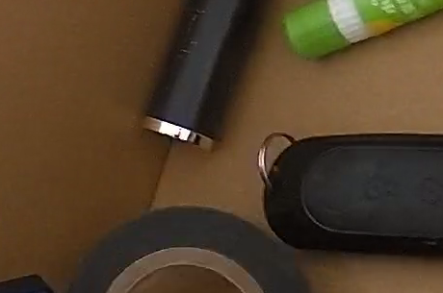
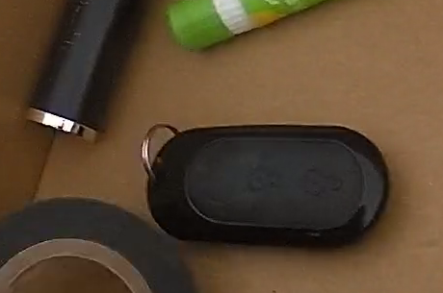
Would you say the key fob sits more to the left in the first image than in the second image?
no
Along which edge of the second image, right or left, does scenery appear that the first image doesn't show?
right
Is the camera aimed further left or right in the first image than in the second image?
left
